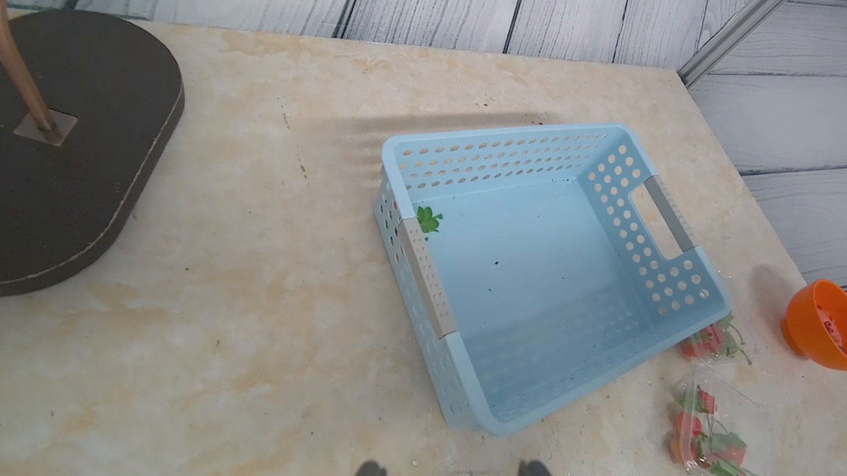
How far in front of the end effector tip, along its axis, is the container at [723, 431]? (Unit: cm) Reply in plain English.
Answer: For the fingertips to be even with the container at [723, 431], the arm must advance 21.5 centimetres.
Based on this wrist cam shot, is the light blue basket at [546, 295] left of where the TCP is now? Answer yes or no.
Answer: no
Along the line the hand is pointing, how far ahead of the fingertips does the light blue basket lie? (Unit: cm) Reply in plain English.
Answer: The approach-axis offset between the TCP and the light blue basket is 26.4 centimetres.
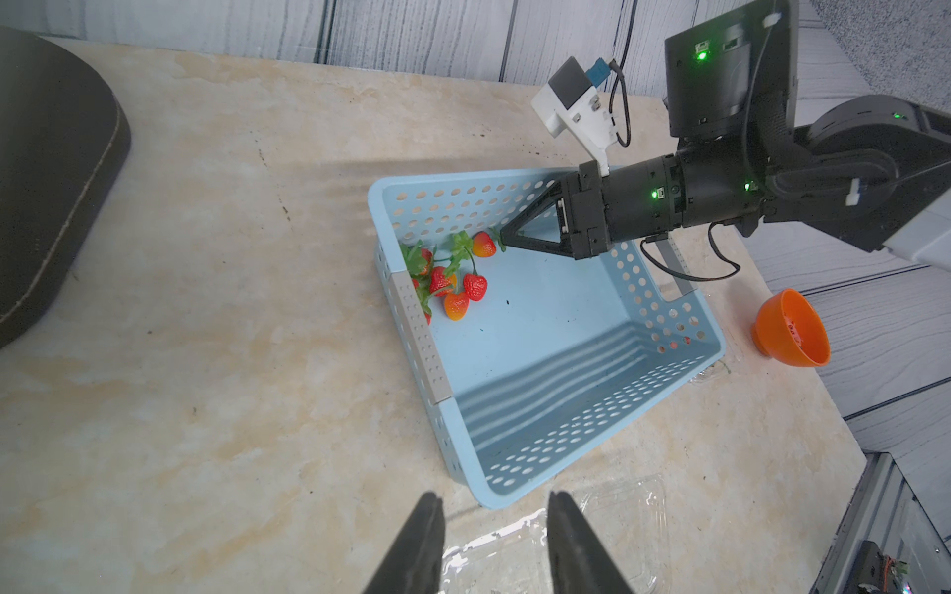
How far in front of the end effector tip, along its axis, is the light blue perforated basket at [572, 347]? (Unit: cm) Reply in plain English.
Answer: For the fingertips to be even with the light blue perforated basket, the arm must advance 22.8 centimetres.
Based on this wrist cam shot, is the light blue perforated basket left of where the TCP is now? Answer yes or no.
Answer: no
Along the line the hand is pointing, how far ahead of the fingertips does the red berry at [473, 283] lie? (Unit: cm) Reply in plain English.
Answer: The approach-axis offset between the TCP and the red berry at [473, 283] is 20.8 centimetres.
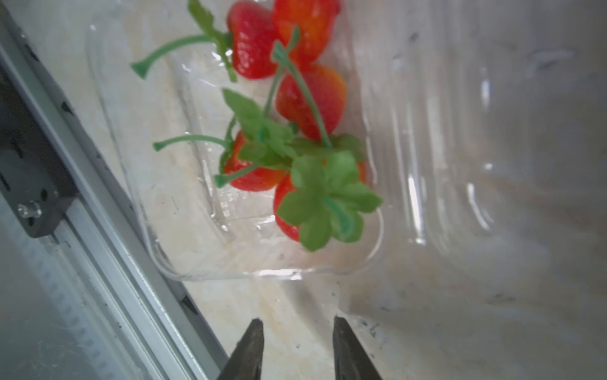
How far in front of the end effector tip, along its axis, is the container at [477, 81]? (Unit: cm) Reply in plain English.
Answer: For the fingertips to be even with the container, the arm must advance 1.2 centimetres.
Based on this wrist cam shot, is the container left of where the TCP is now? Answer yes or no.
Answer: no
